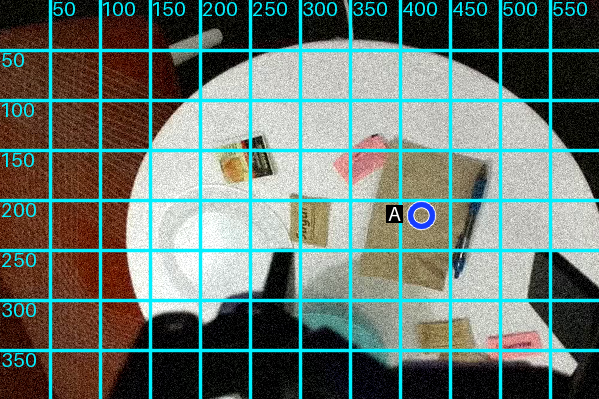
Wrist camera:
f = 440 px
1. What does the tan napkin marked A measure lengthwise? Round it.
Looks like 6 in.
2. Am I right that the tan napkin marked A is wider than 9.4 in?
no
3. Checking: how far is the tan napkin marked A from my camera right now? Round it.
Somewhere near 19 in.
